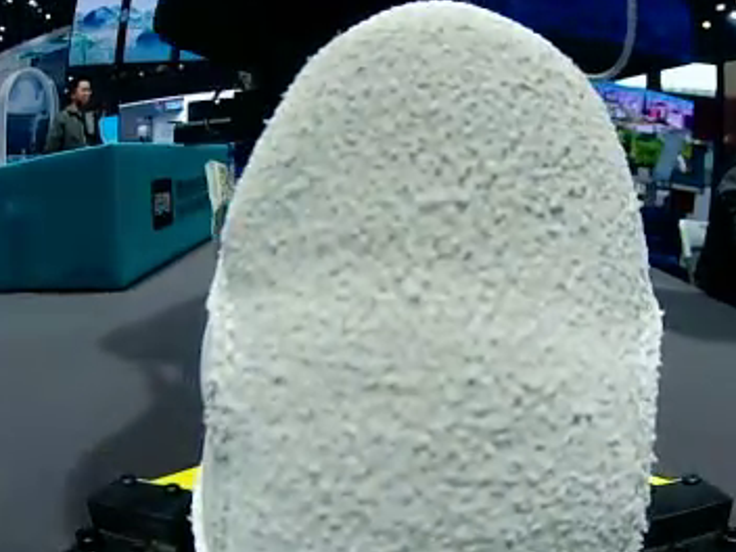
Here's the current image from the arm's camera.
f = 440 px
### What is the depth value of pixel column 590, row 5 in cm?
232.4

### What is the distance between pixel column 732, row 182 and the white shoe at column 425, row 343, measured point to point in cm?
156.8

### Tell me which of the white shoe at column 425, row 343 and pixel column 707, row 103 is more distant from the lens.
pixel column 707, row 103

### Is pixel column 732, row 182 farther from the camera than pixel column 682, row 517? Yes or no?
Yes

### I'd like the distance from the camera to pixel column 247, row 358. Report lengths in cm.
5.5

